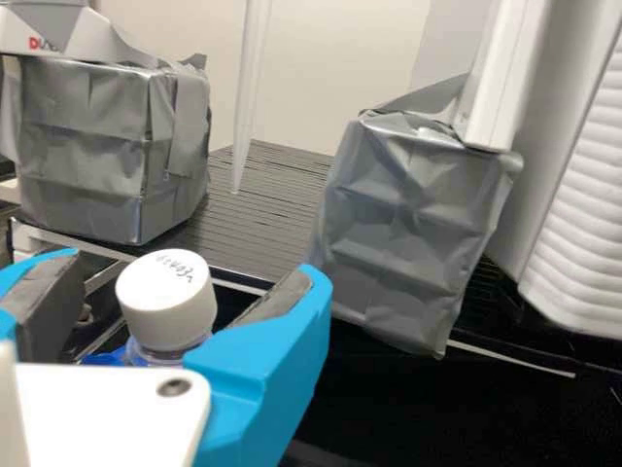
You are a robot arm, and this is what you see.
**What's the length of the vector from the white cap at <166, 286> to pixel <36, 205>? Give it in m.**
~0.167 m

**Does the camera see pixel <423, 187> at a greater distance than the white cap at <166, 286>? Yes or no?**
yes

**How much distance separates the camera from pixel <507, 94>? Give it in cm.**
~18.7 cm

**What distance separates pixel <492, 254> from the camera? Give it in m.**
~0.263 m

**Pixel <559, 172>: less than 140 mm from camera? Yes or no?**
no

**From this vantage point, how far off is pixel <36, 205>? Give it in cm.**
~28.8 cm

